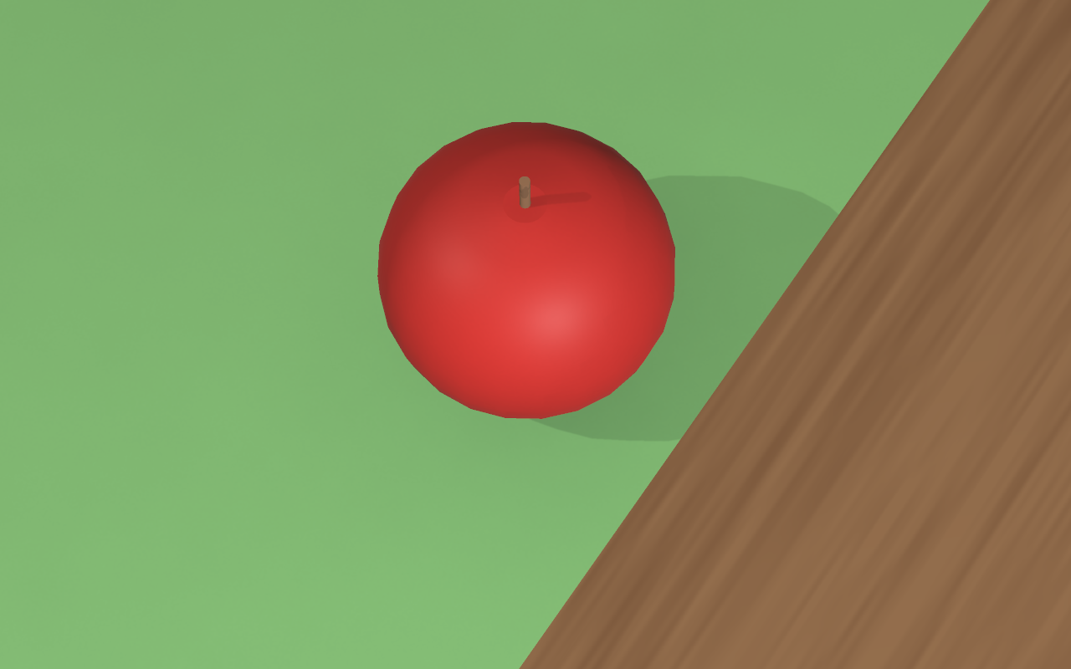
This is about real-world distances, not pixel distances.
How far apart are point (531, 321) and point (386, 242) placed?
4.3 cm

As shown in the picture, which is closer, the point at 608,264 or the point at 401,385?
the point at 608,264

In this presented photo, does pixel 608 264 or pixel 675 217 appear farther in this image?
pixel 675 217

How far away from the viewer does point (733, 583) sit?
38.9 centimetres

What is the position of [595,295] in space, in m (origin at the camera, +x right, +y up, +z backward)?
(0.013, 0.009, -0.677)

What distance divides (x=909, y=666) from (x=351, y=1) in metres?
0.426

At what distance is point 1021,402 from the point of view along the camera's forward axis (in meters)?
0.400

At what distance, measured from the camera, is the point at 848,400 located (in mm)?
400

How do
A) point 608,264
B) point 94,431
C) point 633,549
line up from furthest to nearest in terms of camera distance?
point 94,431, point 608,264, point 633,549

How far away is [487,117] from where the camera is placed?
76.3 cm

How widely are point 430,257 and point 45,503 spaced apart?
0.114 m

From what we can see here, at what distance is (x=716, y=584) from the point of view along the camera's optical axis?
0.388 metres

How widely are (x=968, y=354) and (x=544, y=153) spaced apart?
29.2 cm

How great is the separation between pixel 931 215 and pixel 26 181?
388mm

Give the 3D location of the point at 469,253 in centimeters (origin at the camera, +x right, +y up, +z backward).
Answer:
(-1.5, 1.8, -67.6)

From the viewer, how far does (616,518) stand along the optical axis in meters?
0.713

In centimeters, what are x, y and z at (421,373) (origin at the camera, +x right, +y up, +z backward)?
(-2.7, -0.9, -70.5)

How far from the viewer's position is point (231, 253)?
74.6 centimetres

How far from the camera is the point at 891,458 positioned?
396 mm

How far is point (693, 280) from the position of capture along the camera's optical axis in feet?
2.432

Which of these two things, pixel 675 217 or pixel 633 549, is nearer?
pixel 633 549

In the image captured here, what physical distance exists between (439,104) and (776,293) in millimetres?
99

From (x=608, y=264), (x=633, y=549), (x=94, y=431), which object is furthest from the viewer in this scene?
(x=94, y=431)
